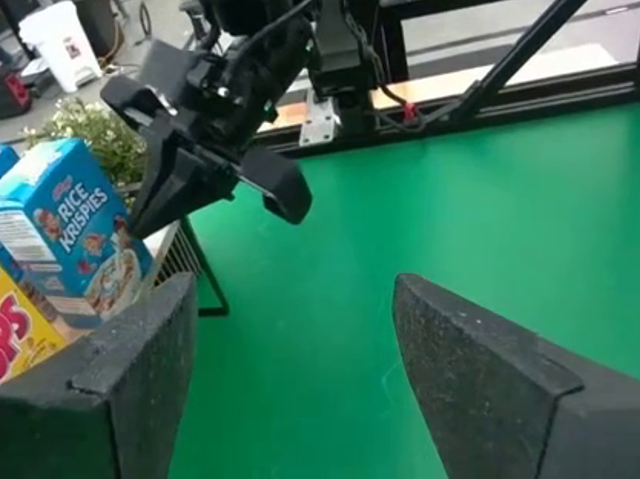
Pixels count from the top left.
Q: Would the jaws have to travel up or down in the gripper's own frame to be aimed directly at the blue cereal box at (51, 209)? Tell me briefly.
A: The gripper should go down.
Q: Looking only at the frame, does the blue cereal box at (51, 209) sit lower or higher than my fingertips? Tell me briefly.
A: The blue cereal box at (51, 209) is higher in the frame.
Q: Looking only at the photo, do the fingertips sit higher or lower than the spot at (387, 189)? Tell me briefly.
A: In the photo, the fingertips appear lower than the spot at (387, 189).
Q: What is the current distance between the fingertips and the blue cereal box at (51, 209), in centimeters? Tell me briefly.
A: It's 23.4 cm.
